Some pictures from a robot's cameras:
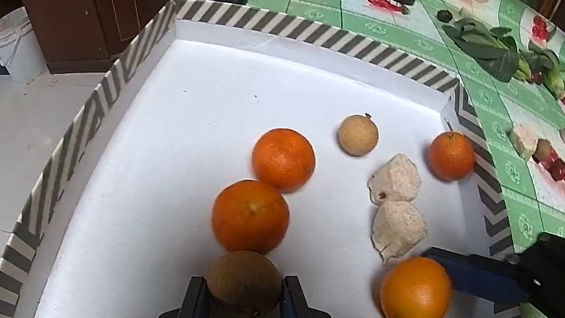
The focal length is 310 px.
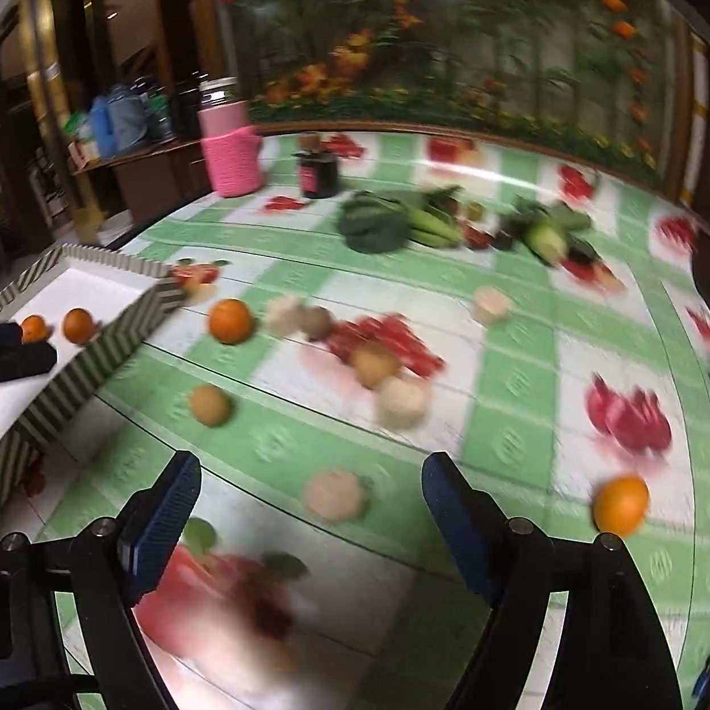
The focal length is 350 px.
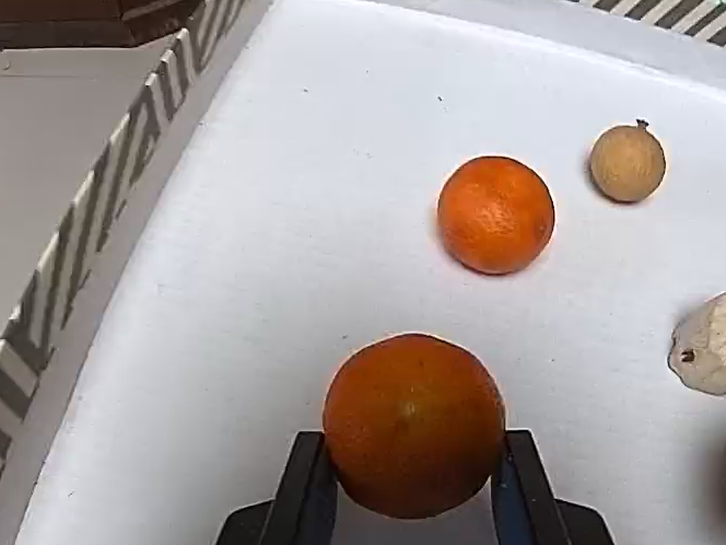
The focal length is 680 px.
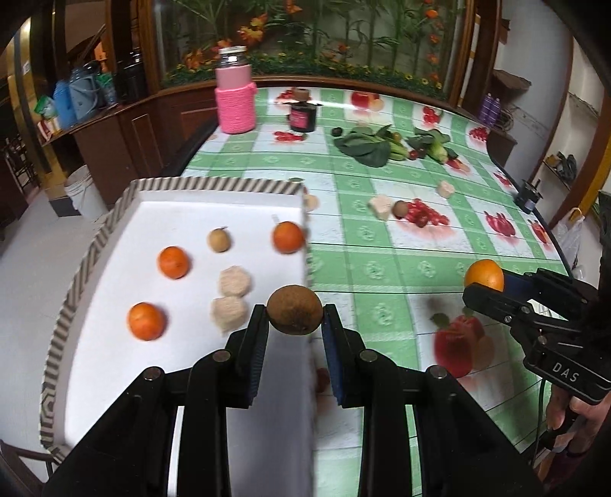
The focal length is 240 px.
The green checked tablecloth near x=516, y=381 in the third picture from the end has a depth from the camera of 19.9 centimeters.
